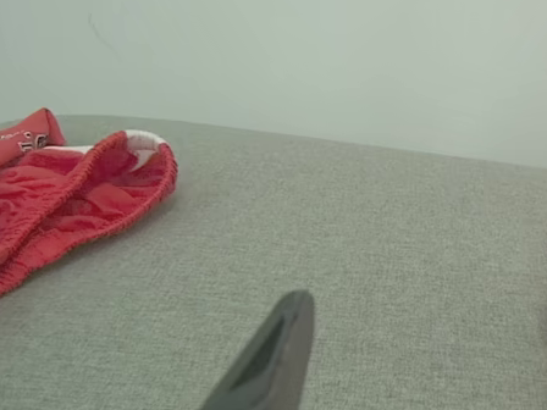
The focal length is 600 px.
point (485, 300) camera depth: 10.5 in.
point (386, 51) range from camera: 23.7 in.
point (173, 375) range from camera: 9.4 in.
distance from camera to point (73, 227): 12.8 in.
